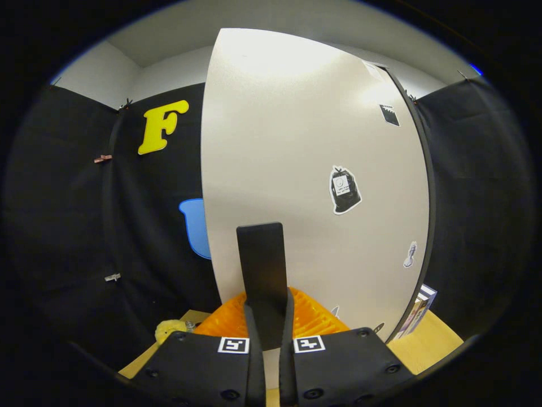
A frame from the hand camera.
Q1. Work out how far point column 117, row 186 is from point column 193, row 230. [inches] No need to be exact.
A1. 19 in

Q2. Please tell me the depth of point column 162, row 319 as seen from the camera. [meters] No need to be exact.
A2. 0.63 m

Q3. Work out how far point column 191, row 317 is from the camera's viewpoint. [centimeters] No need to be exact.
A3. 61 cm

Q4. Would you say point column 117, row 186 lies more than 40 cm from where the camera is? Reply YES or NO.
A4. YES

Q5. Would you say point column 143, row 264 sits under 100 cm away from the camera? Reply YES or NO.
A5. YES

